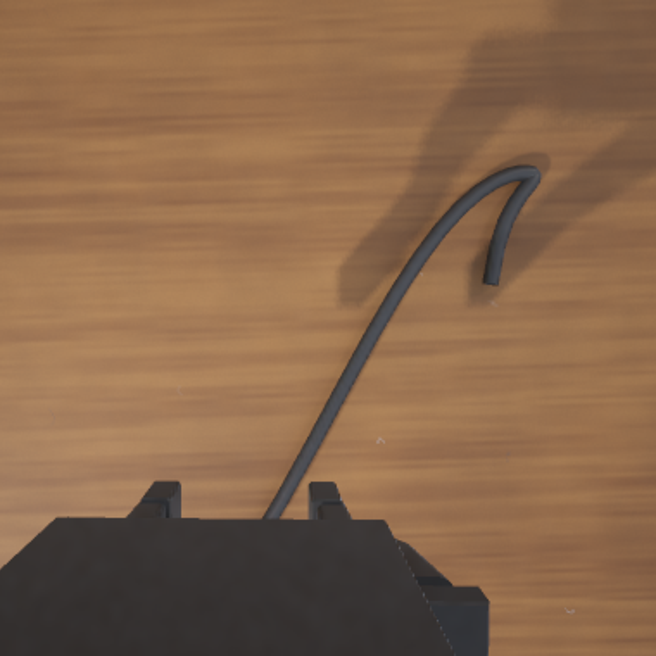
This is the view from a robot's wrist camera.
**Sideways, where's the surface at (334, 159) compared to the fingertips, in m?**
0.033 meters right

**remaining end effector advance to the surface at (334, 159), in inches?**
2.2 inches

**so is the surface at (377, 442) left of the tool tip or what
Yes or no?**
no

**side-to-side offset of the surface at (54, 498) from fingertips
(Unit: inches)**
3.4 inches left

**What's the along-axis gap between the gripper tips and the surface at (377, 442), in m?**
0.060 meters

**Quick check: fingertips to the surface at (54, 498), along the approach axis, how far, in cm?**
5.9 centimeters

